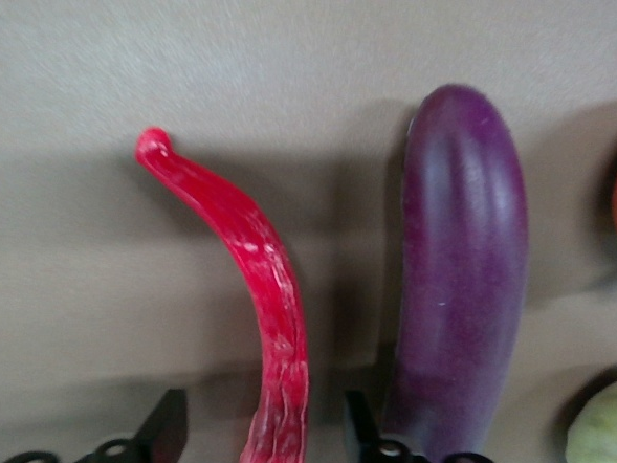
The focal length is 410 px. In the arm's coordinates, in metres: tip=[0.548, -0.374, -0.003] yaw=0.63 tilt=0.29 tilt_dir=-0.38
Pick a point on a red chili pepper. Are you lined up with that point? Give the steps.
Red chili pepper: pixel (265, 313)
Where the gripper would land: (264, 409)
Offset right in the image ~ 0.002 m
Offset up in the image ~ 0.049 m
Image right, in the arm's axes = (cos(yaw), sin(yaw)) = (cos(0.63), sin(0.63)) = (0.808, 0.589)
Image up, in the arm's axes = (-sin(yaw), cos(yaw)) = (-0.589, 0.808)
Move = offset right * image right + offset up * image up = 0.002 * (0.808, 0.589) + 0.049 * (-0.589, 0.808) = (-0.027, 0.041) m
Target = tip + move = (0.548, -0.374) + (-0.027, 0.041) = (0.521, -0.333) m
Distance to move = sqrt((-0.027)**2 + 0.041**2) = 0.049 m
Lined up (within 0.02 m)? 0.049 >= 0.02, so no
